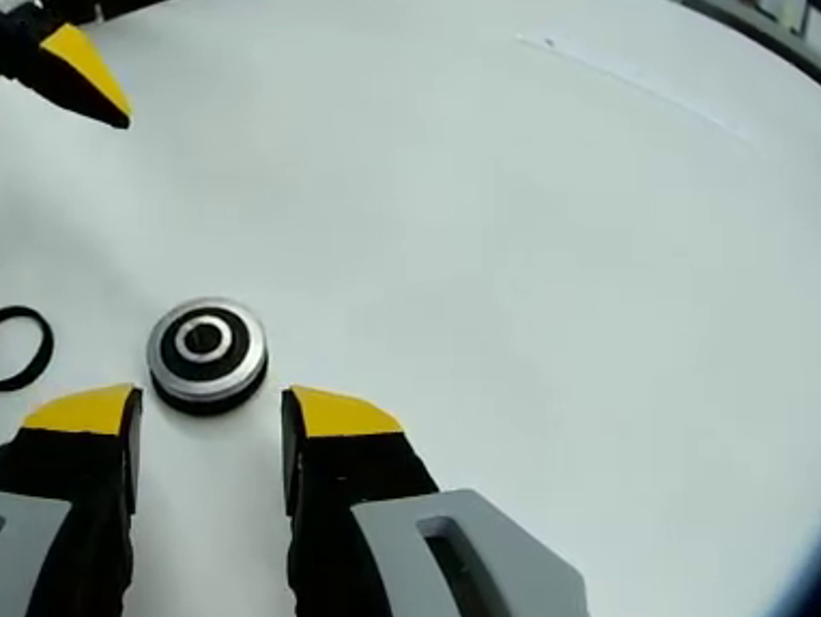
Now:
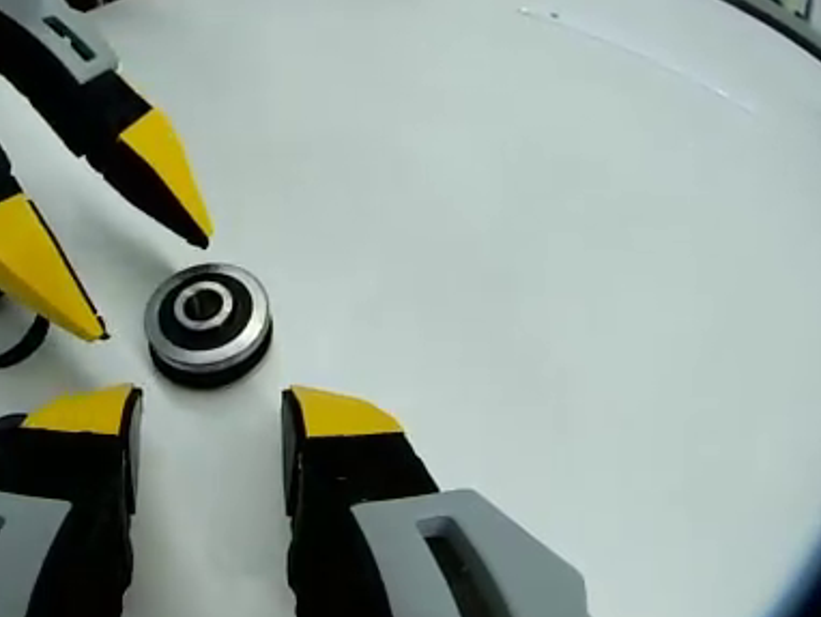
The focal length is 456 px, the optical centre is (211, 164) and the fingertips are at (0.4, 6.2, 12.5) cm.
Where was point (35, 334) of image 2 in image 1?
[40, 360]
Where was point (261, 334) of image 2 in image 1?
[257, 366]
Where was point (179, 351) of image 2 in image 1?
[180, 381]
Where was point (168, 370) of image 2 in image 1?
[169, 398]
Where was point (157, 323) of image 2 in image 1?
[159, 354]
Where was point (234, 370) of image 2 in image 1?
[232, 399]
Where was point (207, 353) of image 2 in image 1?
[206, 384]
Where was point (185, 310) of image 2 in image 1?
[186, 343]
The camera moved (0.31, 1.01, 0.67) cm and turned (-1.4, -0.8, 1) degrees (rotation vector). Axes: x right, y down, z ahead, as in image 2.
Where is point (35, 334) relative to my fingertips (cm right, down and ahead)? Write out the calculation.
Match in image 1: (40, 360)
Lens distortion: too large to triangulate
Estimated depth ≈ 16.4 cm
Right of the camera ≈ -7.1 cm
Down from the camera ≈ 6.8 cm
From the fingertips = (right, down, depth) - fingertips = (-7.1, 6.8, 16.4) - (0.4, 6.2, 12.5) = (-7.5, 0.6, 3.9) cm
Between the fingers? no
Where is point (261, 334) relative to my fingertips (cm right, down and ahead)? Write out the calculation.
Match in image 1: (257, 366)
Lens distortion: too large to triangulate
Estimated depth ≈ 13.5 cm
Right of the camera ≈ 1.5 cm
Down from the camera ≈ 5.3 cm
From the fingertips = (right, down, depth) - fingertips = (1.5, 5.3, 13.5) - (0.4, 6.2, 12.5) = (1.1, -0.9, 1.0) cm
Between the fingers? maybe
